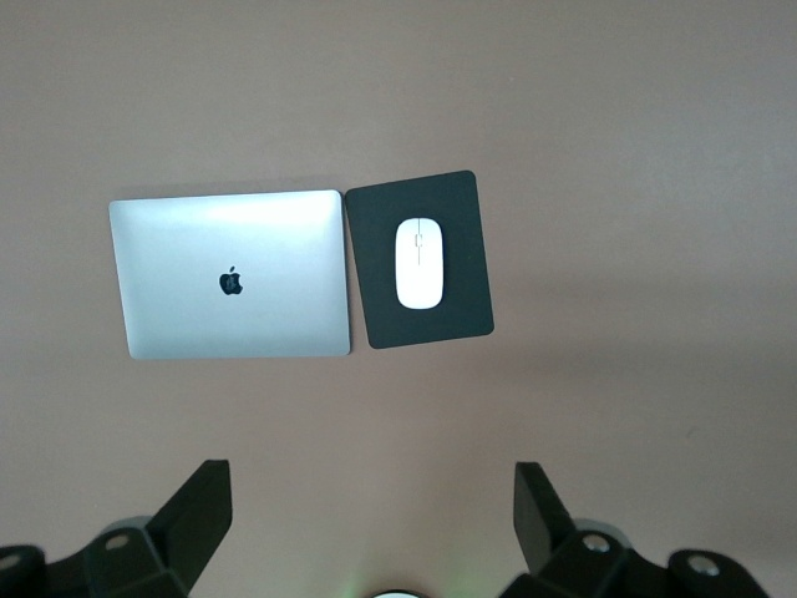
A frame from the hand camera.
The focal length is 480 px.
[request] If a short strip of tape had to go all the way around its width, which is it more likely to reach around, the laptop or the mouse?
[reply] the mouse
[request] Which way, left or right in the camera view, would the laptop need to slide to close the horizontal gap with the mouse?
[reply] right
[request] Suppose the mouse is to be moved into the laptop's column of the photo. Is the needed shift toward the left?
[reply] yes
[request] If a short strip of tape had to go all the way around its width, which is it more likely to reach around, the mouse or the laptop?
[reply] the mouse
